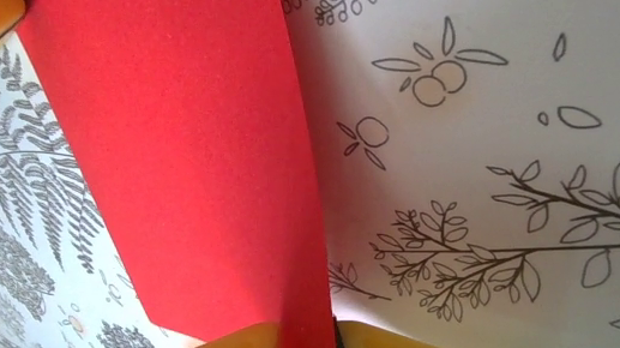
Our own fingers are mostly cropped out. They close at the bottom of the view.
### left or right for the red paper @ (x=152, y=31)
Left, I think.

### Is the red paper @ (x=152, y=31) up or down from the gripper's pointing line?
Shift up.

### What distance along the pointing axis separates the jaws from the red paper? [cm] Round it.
Estimated 3 centimetres.

